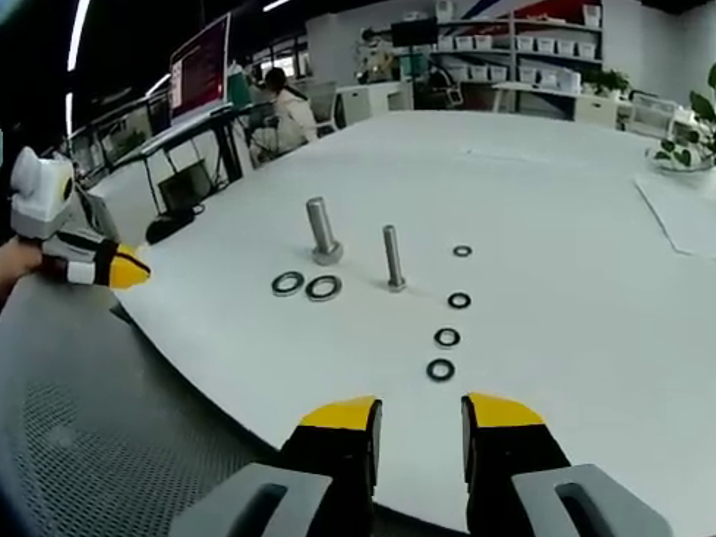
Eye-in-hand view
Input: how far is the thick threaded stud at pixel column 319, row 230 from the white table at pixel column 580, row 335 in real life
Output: ~10.1 inches.
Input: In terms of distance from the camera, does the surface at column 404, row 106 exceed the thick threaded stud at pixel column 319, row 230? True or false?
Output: True.
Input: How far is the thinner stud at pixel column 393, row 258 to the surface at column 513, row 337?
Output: ~4.6 inches.
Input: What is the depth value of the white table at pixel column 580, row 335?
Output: ~7.4 inches.
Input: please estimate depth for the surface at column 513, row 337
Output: ~8.1 inches.
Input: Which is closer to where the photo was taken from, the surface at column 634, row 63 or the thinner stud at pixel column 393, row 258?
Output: The thinner stud at pixel column 393, row 258.
